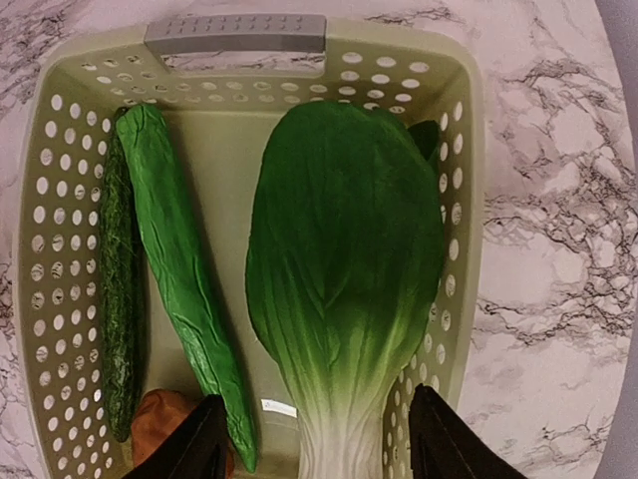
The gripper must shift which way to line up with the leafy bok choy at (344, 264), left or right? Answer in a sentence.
With the gripper as reference, the leafy bok choy at (344, 264) sits to the right.
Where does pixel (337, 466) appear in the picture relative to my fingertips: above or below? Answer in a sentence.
Pixel (337, 466) appears below the fingertips in the picture.
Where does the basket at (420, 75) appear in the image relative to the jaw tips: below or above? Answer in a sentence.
In the image, the basket at (420, 75) is above the jaw tips.
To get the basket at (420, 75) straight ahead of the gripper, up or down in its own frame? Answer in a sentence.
In the gripper's own frame, the vertical direction toward the basket at (420, 75) is up.
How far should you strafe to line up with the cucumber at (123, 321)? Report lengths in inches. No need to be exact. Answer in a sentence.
Seen from the wrist camera, the cucumber at (123, 321) is offset from the fingertips by 4 in left.
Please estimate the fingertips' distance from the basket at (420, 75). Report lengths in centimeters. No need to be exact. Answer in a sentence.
The distance separating the basket at (420, 75) from the fingertips is 14 cm.
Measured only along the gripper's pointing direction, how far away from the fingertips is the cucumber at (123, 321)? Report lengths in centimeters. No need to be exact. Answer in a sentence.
In the gripper's forward direction, the gap from the tips to the cucumber at (123, 321) measures 8 cm.
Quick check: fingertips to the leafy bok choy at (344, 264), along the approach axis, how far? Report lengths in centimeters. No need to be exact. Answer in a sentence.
In the pointing direction, the distance still to close between the jaws and the leafy bok choy at (344, 264) is 5 cm.
